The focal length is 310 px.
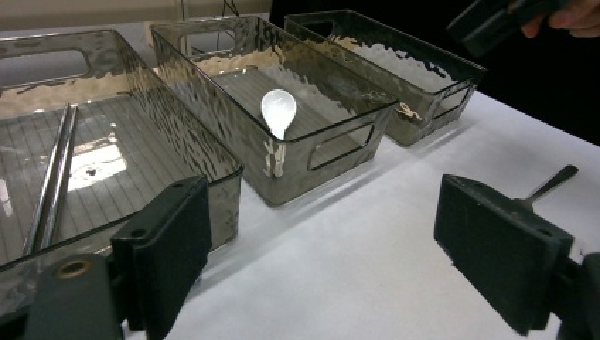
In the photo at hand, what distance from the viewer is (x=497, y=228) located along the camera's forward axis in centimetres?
7.3

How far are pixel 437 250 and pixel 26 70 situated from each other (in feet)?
1.51

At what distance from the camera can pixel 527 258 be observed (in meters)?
0.07

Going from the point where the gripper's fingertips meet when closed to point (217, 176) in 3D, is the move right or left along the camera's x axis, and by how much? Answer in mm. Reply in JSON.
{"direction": "left", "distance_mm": 76}

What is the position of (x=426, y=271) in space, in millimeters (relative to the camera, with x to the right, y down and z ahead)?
(105, 84, 254)

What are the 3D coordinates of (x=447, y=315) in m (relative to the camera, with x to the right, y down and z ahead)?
(0.111, 0.109, 0.228)

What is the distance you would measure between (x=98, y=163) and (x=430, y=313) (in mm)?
312

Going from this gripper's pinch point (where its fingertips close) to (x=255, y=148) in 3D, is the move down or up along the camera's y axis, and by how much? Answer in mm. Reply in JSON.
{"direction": "up", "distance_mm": 26}

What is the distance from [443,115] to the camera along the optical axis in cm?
39.7

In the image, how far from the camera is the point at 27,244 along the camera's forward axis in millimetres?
216

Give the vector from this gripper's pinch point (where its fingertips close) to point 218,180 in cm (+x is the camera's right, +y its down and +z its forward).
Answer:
(-6.0, -0.1, 7.8)

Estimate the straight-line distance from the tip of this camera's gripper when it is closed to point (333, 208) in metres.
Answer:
0.18

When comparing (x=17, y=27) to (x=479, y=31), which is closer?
(x=479, y=31)

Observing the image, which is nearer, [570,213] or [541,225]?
[541,225]

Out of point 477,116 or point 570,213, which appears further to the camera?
point 477,116

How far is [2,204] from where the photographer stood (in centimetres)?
23.8

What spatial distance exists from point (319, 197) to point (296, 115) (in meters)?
0.14

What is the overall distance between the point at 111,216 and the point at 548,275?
273 millimetres

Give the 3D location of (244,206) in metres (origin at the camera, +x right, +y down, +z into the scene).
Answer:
(-0.050, 0.032, 0.276)

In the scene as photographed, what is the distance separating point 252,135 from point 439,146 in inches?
10.27

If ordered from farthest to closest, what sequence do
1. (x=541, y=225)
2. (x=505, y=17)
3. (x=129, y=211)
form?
(x=505, y=17) → (x=129, y=211) → (x=541, y=225)

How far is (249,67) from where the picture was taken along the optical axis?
1.550 ft

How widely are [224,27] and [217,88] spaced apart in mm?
187

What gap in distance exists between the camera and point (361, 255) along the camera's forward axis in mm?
256

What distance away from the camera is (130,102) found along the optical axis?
363 millimetres

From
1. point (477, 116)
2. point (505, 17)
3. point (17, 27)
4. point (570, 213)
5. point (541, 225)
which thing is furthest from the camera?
point (17, 27)

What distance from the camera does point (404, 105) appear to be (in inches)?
14.16
